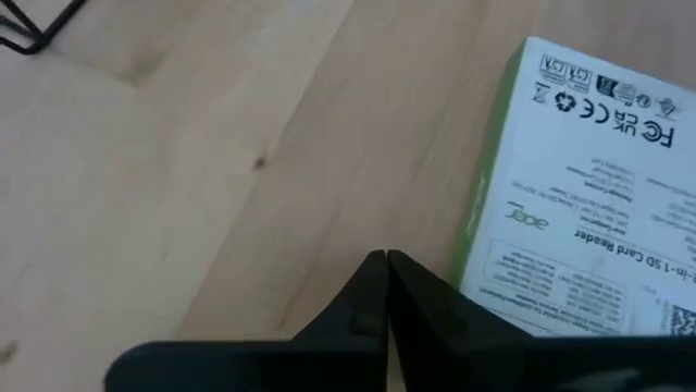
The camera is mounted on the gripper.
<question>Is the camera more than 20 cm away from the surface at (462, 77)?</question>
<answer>no</answer>
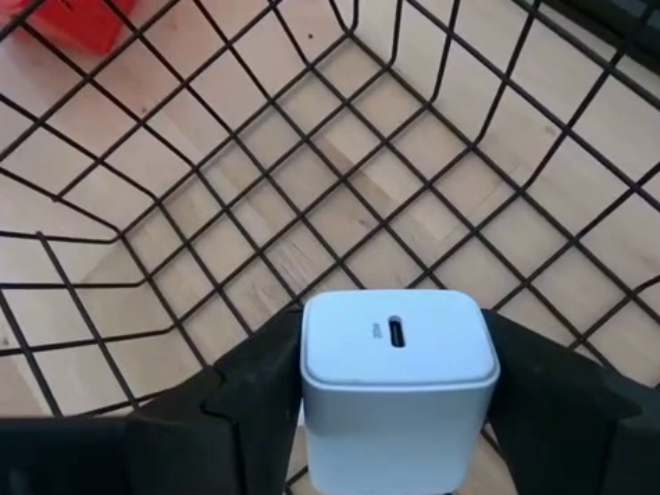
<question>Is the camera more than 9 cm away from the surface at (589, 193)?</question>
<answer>yes</answer>
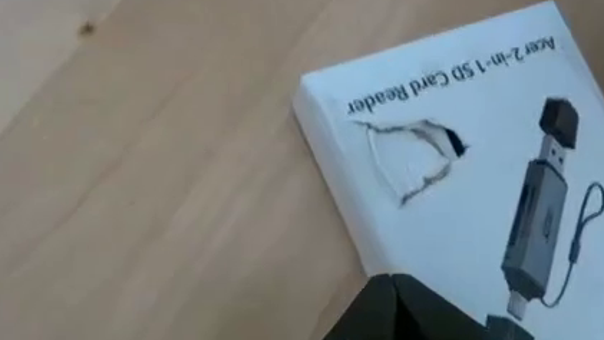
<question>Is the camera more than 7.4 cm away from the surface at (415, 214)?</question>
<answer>yes</answer>
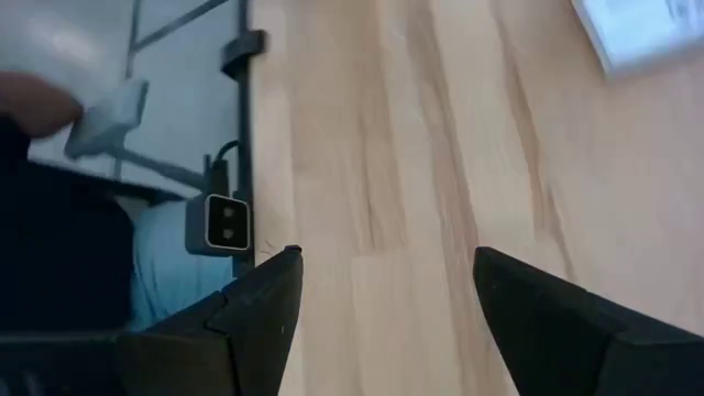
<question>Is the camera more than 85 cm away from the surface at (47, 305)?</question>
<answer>no</answer>
